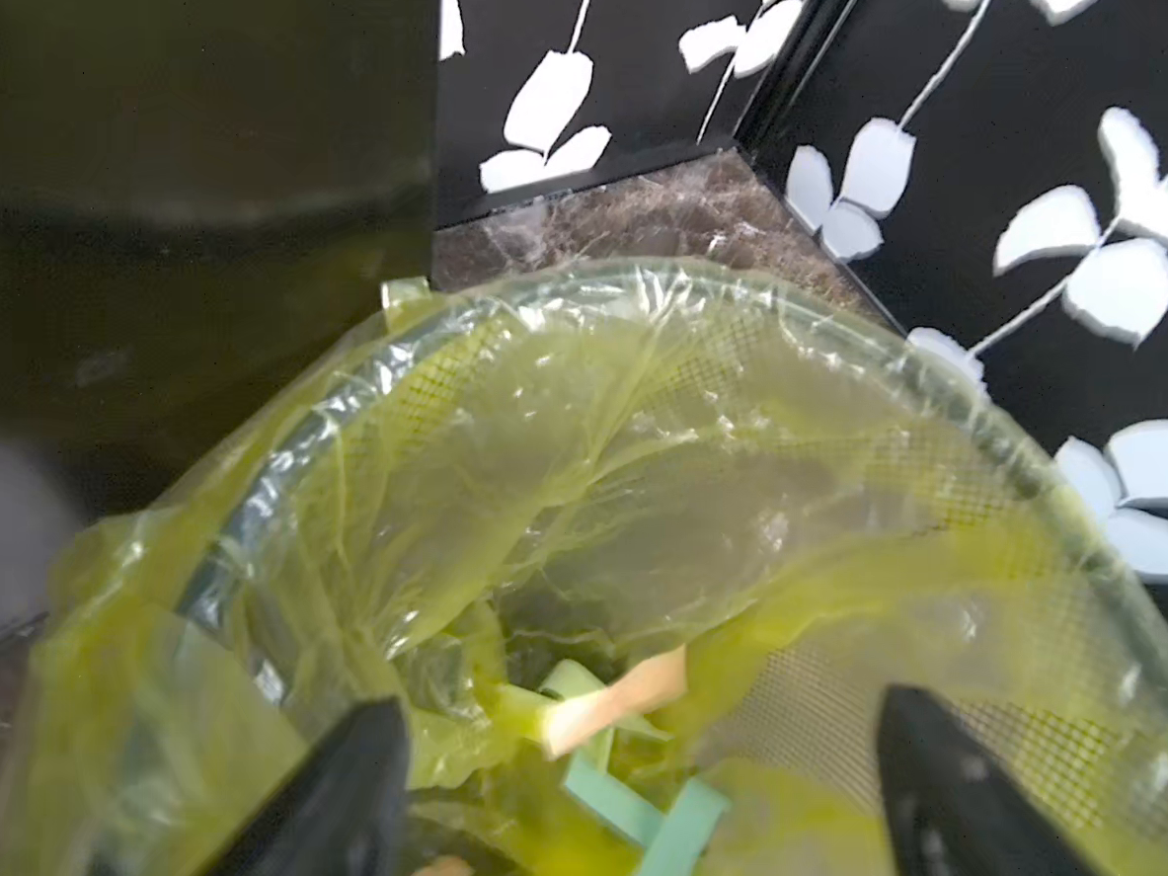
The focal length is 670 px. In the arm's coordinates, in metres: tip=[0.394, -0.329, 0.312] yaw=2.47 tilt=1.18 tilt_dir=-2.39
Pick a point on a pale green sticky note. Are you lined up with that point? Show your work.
Pale green sticky note: pixel (673, 853)
Spot straight below the gripper: (425, 860)
Gap right in the image ≈ 0.103 m
Gap up in the image ≈ 0.002 m
Image right, in the arm's axes = (cos(yaw), sin(yaw)) = (cos(2.47), sin(2.47)) = (-0.783, 0.622)
Image up, in the arm's axes = (-sin(yaw), cos(yaw)) = (-0.622, -0.783)
Move = gap right × image right + gap up × image up = 0.103 × (-0.783, 0.622) + 0.002 × (-0.622, -0.783) = (-0.082, 0.062) m
New position = tip + move = (0.394, -0.329) + (-0.082, 0.062) = (0.312, -0.267) m
Distance to move = √((-0.082)² + 0.062²) = 0.103 m
Lined up (within 0.02 m)? 0.103 ≥ 0.02, so no
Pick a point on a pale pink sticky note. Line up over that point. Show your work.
Pale pink sticky note: pixel (654, 684)
Spot straight below the gripper: (425, 860)
Gap right in the image ≈ 0.094 m
Gap up in the image ≈ 0.065 m
Image right, in the arm's axes = (cos(yaw), sin(yaw)) = (cos(2.47), sin(2.47)) = (-0.783, 0.622)
Image up, in the arm's axes = (-sin(yaw), cos(yaw)) = (-0.622, -0.783)
Move = gap right × image right + gap up × image up = 0.094 × (-0.783, 0.622) + 0.065 × (-0.622, -0.783) = (-0.114, 0.008) m
New position = tip + move = (0.394, -0.329) + (-0.114, 0.008) = (0.280, -0.321) m
Distance to move = √((-0.114)² + 0.008²) = 0.114 m
Already lined up (within 0.02 m)? 0.114 ≥ 0.02, so no
